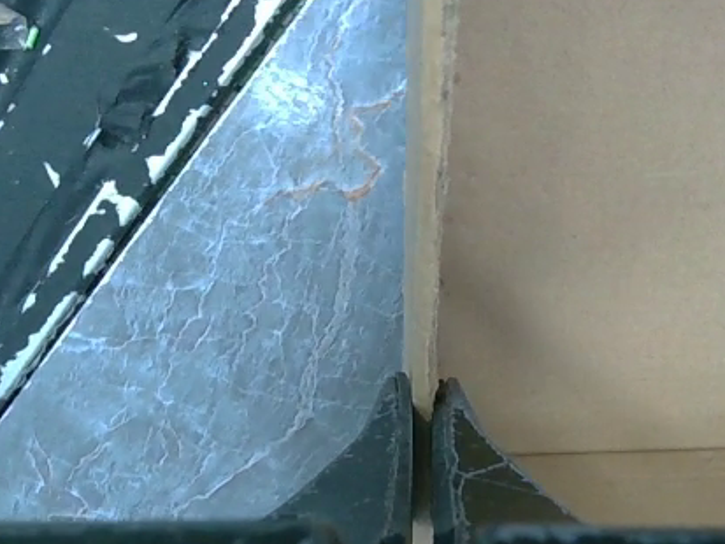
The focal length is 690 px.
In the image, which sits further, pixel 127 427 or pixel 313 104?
pixel 127 427

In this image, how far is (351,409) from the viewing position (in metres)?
0.22

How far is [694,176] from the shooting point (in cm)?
17.5

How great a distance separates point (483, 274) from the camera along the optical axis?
0.19 meters

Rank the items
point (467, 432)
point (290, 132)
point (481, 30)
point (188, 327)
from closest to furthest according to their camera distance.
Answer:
point (467, 432) → point (481, 30) → point (290, 132) → point (188, 327)

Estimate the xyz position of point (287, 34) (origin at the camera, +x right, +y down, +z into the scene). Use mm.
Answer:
(-18, -59, 176)

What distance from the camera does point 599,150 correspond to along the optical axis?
0.17 metres

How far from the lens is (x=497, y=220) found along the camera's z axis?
7.17 inches

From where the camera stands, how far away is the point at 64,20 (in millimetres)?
178

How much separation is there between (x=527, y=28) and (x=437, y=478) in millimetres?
118

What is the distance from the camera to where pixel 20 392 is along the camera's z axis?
222mm

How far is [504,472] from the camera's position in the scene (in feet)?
0.29

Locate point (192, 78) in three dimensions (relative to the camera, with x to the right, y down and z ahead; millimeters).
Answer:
(-43, -49, 182)

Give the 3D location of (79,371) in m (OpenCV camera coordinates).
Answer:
(-0.086, 0.031, 0.218)

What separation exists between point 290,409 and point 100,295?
6.6cm

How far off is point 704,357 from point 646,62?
8.8cm

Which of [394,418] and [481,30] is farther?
[481,30]

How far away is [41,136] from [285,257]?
0.07 metres

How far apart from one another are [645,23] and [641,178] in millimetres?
38

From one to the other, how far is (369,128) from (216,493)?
134 millimetres

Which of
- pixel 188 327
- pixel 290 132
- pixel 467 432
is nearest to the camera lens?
pixel 467 432

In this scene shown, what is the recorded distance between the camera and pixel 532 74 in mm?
168

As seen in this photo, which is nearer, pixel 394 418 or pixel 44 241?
pixel 394 418
